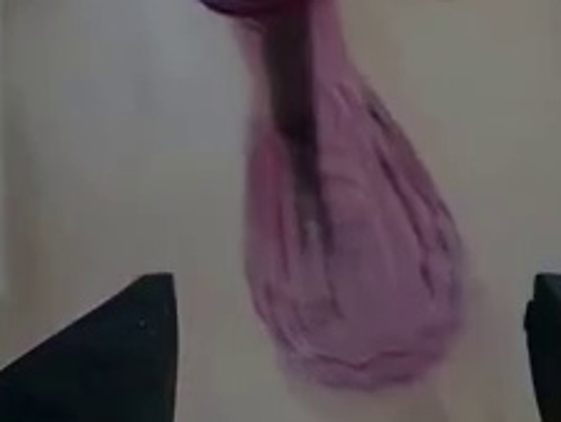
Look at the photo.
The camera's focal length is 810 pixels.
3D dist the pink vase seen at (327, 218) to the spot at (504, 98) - 134 mm
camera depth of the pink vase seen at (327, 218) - 213 mm
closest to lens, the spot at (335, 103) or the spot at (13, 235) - the spot at (335, 103)
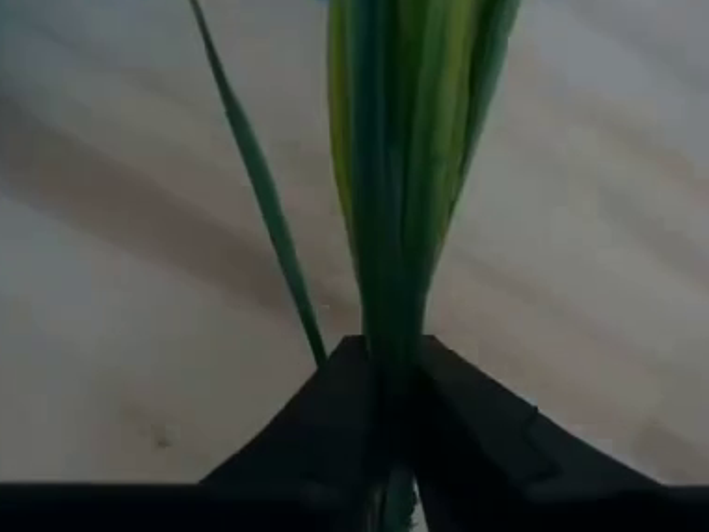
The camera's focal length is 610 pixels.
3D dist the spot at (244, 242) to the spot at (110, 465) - 68 mm
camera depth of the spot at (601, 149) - 180 mm
